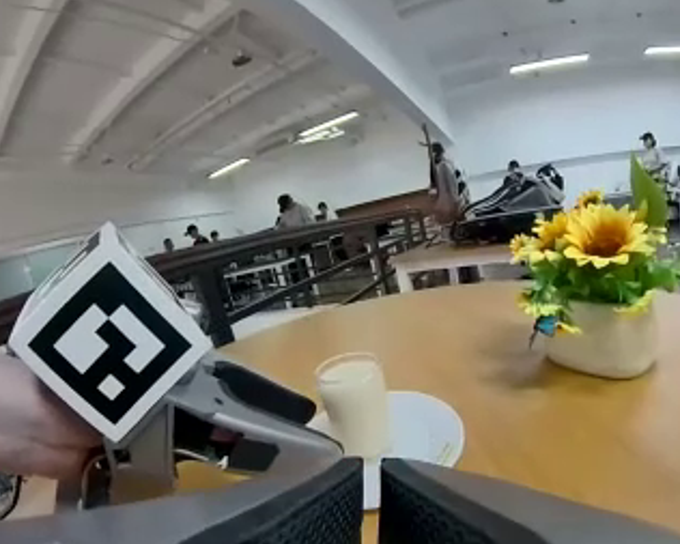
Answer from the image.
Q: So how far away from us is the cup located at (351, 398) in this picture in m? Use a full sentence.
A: The distance from the camera to the cup located at (351, 398) is 0.229 m.
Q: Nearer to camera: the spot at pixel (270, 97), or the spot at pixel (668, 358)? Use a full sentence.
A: Of the spot at pixel (270, 97) and the spot at pixel (668, 358), the lower depth value goes to the spot at pixel (668, 358).
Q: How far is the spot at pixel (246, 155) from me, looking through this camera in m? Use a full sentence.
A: The range from the camera to the spot at pixel (246, 155) is 6.511 m.
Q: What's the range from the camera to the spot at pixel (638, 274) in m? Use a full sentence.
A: In camera coordinates, the spot at pixel (638, 274) has a depth of 0.214 m.
